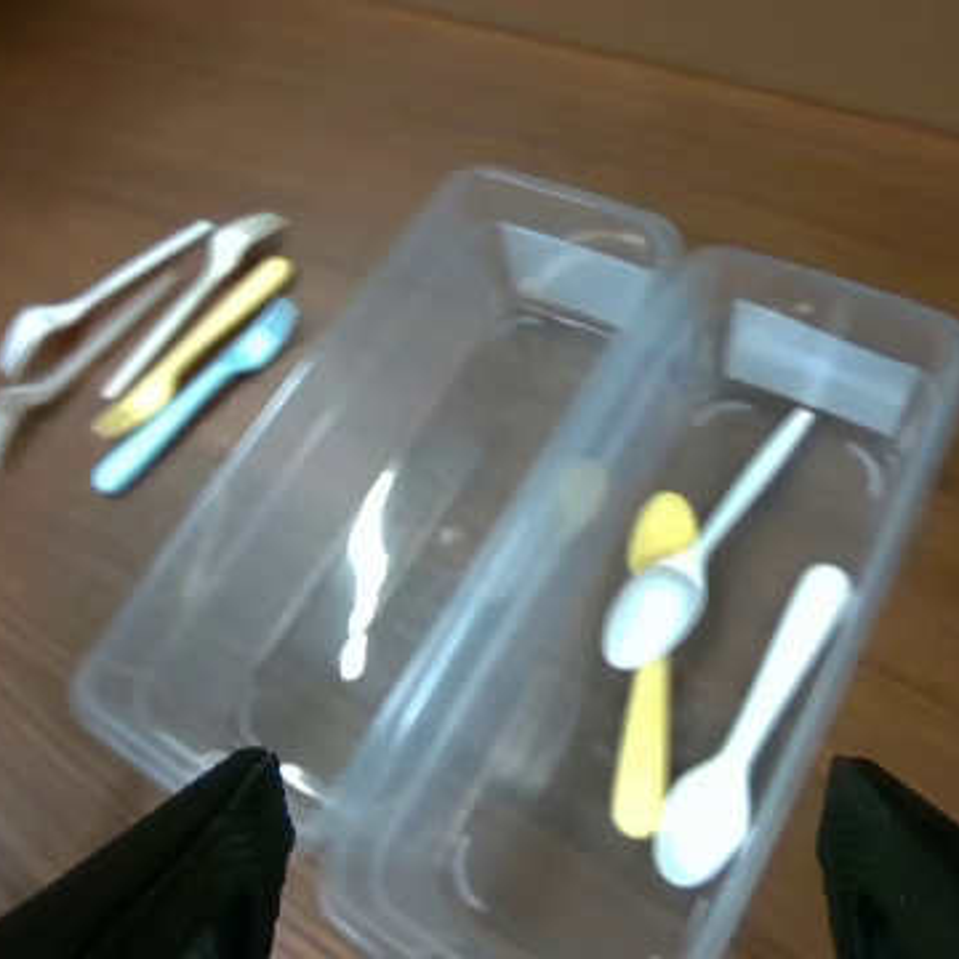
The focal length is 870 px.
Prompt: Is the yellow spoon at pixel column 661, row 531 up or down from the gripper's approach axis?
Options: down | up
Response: down

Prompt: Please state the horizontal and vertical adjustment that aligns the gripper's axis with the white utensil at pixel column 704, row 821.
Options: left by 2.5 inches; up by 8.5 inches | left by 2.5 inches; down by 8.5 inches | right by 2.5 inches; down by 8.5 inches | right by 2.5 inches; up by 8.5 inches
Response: right by 2.5 inches; down by 8.5 inches

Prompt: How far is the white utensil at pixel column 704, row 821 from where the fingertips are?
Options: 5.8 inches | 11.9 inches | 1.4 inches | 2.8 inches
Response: 11.9 inches

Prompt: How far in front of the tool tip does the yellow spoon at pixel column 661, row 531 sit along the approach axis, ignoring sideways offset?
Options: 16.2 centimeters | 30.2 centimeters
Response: 30.2 centimeters

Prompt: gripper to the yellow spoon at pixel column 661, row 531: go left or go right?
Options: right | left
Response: right

